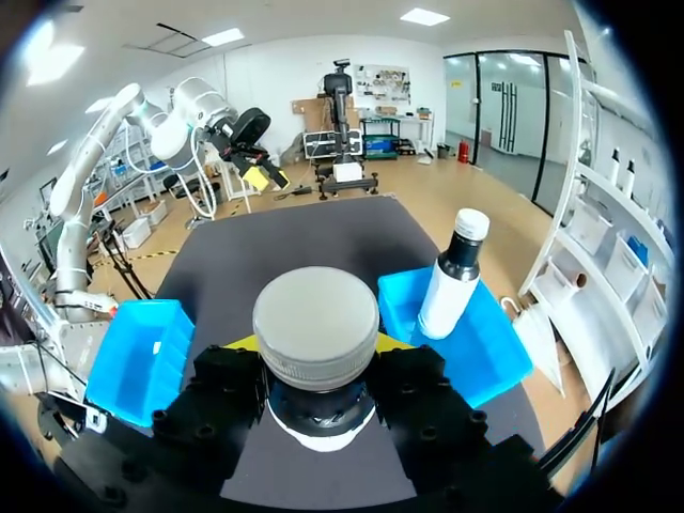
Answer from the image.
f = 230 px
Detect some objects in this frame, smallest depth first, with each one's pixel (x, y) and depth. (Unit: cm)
blue plastic bin: [484, 356]; 26.0 cm
white plastic bin: [156, 216]; 240.1 cm
pegboard: [383, 84]; 325.9 cm
cardboard box: [316, 112]; 326.2 cm
red fire extinguisher: [463, 152]; 329.7 cm
workbench: [425, 127]; 370.1 cm

